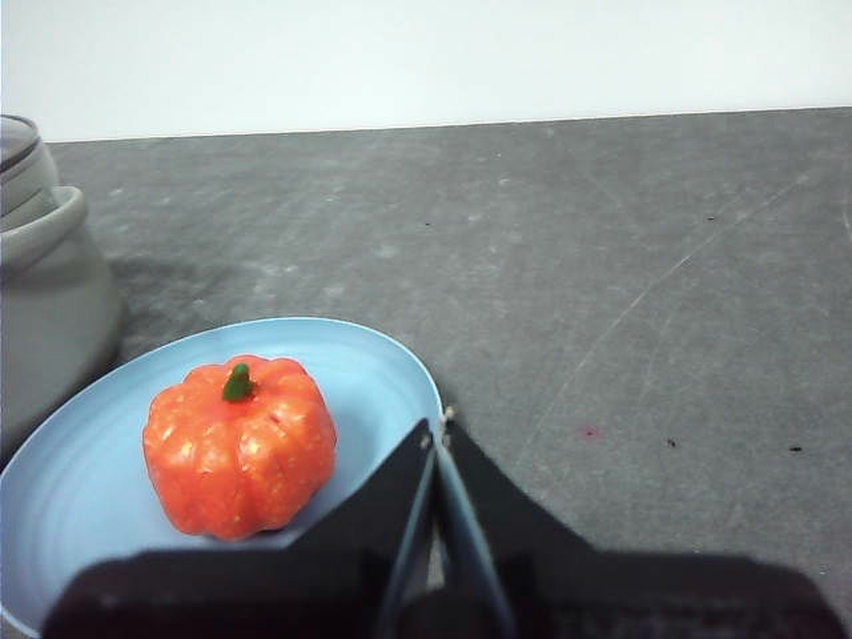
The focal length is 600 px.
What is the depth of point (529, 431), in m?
0.296
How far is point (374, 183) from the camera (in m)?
0.603
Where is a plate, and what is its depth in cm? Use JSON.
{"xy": [80, 494], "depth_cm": 28.5}
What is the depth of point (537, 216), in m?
0.497
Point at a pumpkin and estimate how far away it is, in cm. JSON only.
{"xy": [240, 446], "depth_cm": 23.1}
